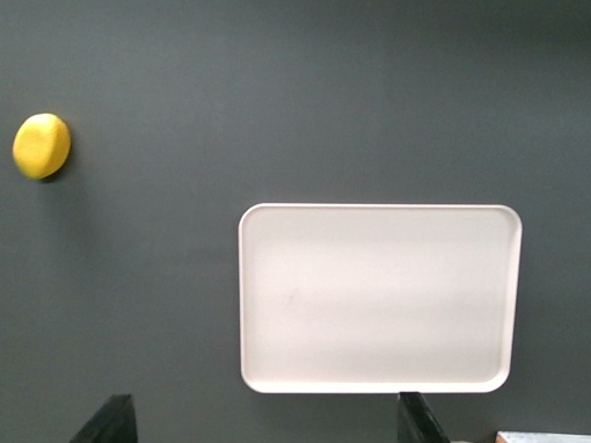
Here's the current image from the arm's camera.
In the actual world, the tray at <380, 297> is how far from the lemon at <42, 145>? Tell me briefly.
47.5 cm

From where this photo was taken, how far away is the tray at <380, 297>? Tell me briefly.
Somewhere near 60.9 cm.

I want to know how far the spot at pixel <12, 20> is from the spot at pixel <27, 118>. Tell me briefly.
Around 12.0 cm, point to point.

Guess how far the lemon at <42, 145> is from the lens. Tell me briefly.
It's 56.1 cm away.

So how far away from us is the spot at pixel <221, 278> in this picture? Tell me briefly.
That's 60.9 cm.

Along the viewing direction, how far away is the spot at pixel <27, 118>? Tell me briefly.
About 59.1 cm.

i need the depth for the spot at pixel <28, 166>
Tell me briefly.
I'd estimate 56.3 cm.

